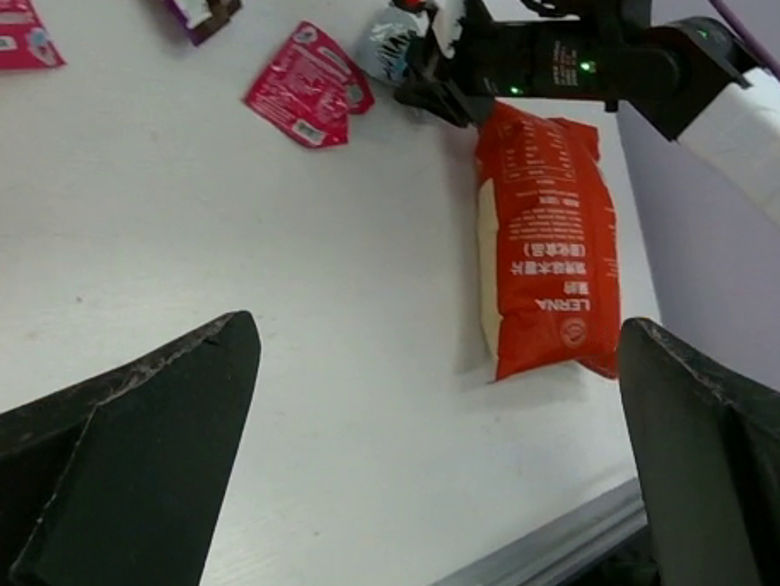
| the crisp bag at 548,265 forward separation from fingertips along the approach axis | 11.0 inches |
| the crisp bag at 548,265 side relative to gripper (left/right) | right |
